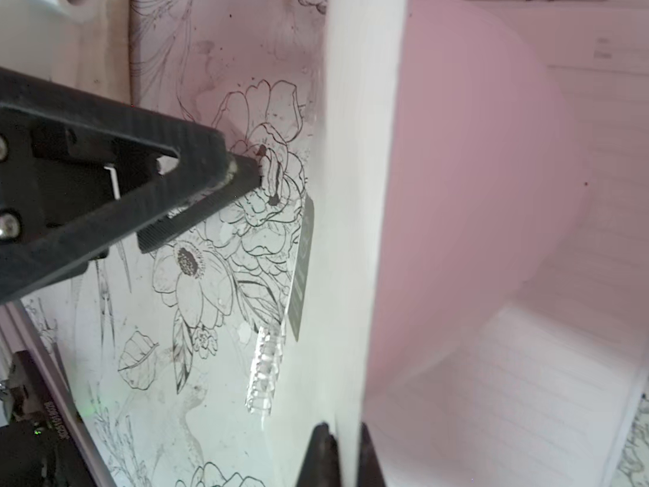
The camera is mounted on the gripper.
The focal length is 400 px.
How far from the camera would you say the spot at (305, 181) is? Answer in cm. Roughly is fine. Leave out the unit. 21
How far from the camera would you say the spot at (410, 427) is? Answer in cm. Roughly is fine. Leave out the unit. 18
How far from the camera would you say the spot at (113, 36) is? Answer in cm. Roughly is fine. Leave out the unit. 30
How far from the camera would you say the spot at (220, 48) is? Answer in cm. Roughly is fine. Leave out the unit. 25
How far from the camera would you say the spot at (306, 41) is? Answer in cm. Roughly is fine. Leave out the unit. 21
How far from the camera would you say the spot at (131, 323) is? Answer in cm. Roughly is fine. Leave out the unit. 31
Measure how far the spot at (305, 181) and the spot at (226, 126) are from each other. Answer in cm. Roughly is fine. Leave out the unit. 7
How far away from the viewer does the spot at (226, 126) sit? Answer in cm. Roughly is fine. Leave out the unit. 25
